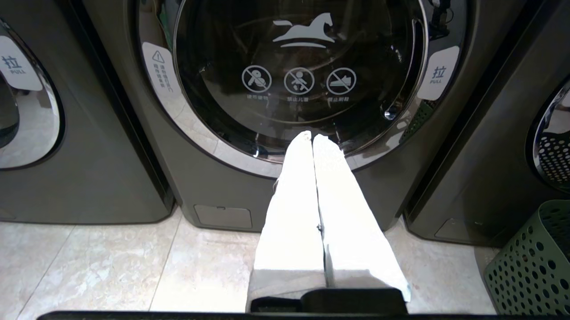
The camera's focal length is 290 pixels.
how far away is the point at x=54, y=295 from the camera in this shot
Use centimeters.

84.0 cm

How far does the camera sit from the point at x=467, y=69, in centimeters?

50.5 cm

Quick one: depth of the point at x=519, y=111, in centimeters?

54.5 cm

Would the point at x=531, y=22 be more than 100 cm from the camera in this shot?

no

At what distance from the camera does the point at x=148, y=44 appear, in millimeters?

480 mm

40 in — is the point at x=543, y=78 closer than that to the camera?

yes

